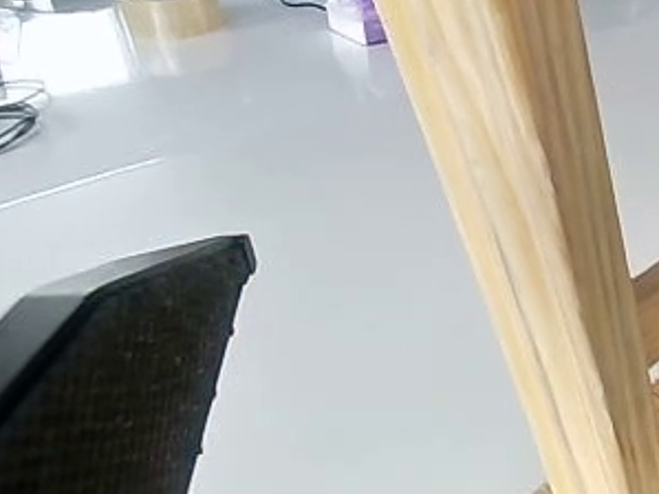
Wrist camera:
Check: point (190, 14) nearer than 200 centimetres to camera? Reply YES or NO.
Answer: YES
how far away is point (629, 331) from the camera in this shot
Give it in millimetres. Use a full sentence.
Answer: The depth of point (629, 331) is 142 millimetres.
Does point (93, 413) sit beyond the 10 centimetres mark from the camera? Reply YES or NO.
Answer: NO
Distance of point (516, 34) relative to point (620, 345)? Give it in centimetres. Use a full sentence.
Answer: As the crow flies, point (620, 345) to point (516, 34) is 8.0 centimetres.
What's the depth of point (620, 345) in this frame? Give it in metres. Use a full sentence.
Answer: Measured from the camera, point (620, 345) is 0.142 metres away.
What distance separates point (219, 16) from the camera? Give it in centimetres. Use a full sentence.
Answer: Seen from the camera, point (219, 16) lies at a depth of 87.7 centimetres.
